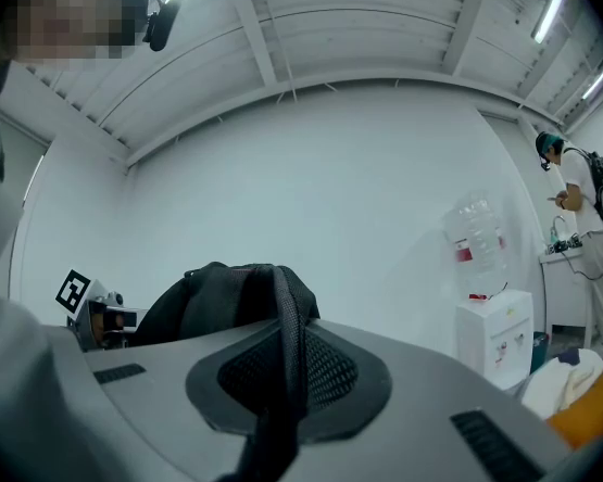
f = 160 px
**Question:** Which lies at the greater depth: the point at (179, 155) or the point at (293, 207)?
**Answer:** The point at (179, 155).

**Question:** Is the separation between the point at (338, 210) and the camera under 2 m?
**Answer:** Yes.

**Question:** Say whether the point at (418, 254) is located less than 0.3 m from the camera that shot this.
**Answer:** No.

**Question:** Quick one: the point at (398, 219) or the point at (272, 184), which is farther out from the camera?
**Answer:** The point at (272, 184).

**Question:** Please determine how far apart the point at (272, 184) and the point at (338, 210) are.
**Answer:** 0.433 m.

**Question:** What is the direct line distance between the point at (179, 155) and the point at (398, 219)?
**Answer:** 1.794 m.

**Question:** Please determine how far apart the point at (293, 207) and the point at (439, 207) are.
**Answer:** 0.860 m.

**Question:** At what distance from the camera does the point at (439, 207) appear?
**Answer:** 0.791 m.

